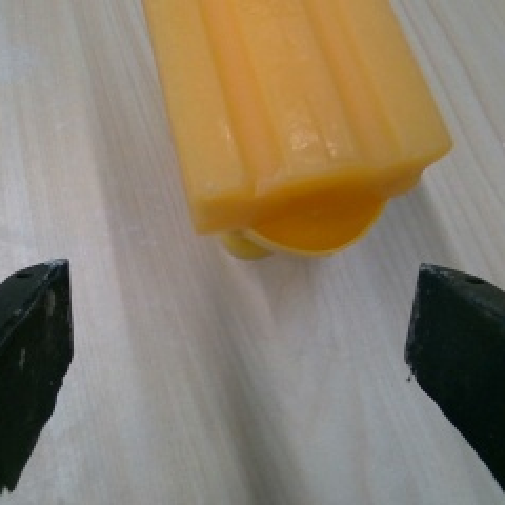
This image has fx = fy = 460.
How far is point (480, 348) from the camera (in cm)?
7.5
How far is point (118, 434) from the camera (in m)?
0.18
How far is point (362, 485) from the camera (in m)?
0.17
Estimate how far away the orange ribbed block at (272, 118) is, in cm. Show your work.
Real size ≈ 7.1 cm
Edges: (175, 140), (426, 85)
Size in the image = √((426 - 175)² + (140 - 85)²) = 257 px
Distance from the camera = focal length · real size / size in the image = 460 · 7.1 / 257 = 12.7 cm
